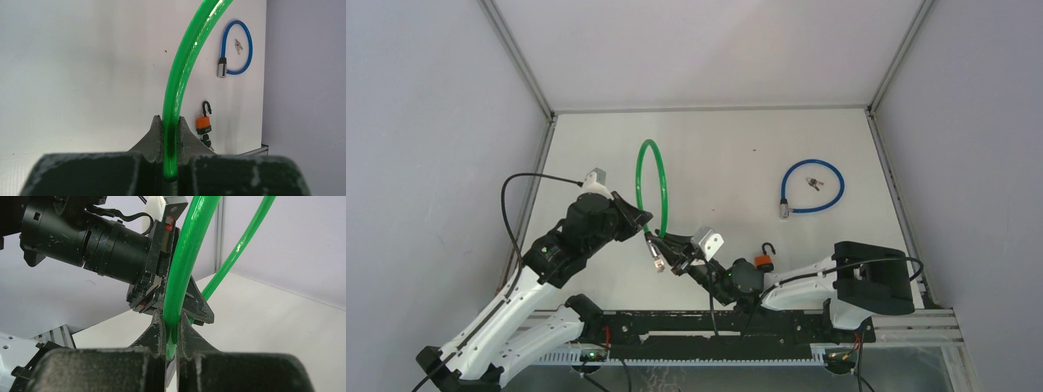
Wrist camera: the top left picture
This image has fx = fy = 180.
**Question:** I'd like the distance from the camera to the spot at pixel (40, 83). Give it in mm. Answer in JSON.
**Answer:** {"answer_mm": 257}

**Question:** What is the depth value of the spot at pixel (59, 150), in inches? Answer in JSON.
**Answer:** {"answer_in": 10.8}

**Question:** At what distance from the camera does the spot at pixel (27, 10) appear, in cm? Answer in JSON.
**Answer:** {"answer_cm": 24.6}

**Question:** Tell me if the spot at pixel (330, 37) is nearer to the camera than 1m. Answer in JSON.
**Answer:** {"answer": true}

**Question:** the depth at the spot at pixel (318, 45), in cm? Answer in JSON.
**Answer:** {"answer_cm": 66.3}

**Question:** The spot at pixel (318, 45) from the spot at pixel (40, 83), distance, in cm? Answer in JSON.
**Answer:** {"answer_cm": 87.1}

